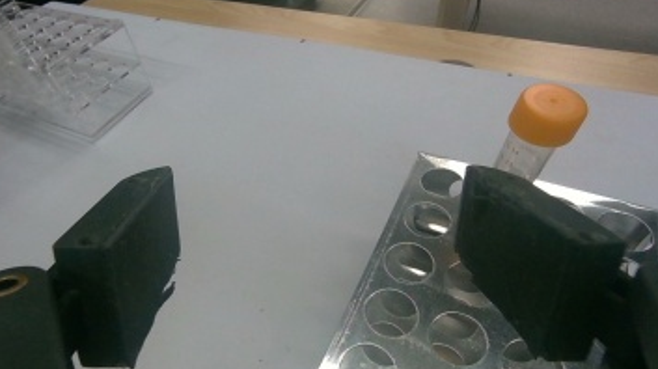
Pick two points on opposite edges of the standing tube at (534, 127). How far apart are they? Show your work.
Real size ≈ 2.0 cm
Endpoints: (509, 114), (564, 144)
Apparent size = √((564 − 509)² + (144 − 114)²) = 63 px
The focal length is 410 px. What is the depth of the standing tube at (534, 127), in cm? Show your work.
Distance from the camera = focal length × real size / apparent size = 410 × 2.0 / 63 = 13.0 cm
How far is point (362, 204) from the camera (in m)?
0.275
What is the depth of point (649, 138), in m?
0.285
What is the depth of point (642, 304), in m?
0.062
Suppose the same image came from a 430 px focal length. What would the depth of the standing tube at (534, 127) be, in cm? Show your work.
Distance from the camera = focal length × real size / apparent size = 430 × 2.0 / 63 = 13.7 cm
